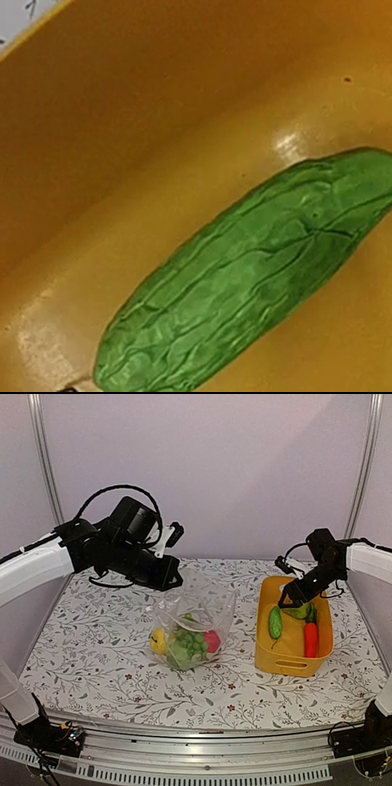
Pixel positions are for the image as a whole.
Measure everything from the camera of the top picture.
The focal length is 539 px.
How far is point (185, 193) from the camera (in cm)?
20.2
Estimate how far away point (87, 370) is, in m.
0.206
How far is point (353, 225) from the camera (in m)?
0.159
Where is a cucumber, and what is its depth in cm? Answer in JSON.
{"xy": [249, 271], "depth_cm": 15.6}
